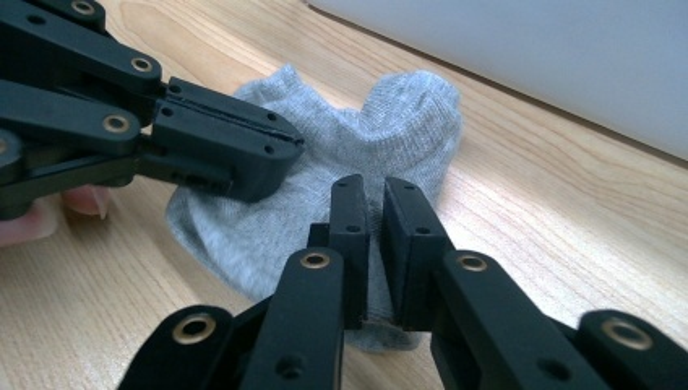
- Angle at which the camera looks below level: 57 degrees
